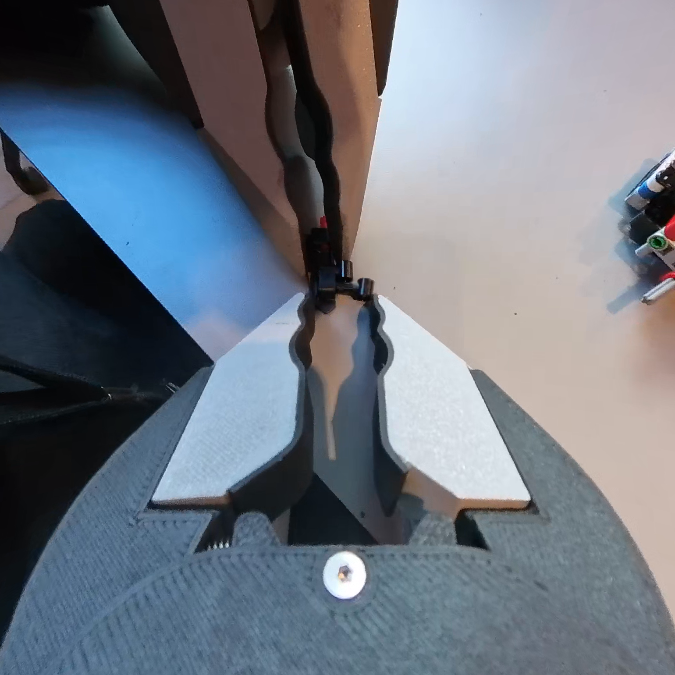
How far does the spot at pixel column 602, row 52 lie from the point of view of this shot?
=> Roughly 19.5cm.
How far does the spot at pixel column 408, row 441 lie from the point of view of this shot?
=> Roughly 7.4cm.
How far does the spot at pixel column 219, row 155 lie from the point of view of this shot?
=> Roughly 12.0cm.
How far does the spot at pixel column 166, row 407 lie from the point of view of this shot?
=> Roughly 8.2cm.
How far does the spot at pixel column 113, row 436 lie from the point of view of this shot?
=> Roughly 13.2cm.
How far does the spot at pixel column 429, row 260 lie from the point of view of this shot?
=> Roughly 16.1cm.
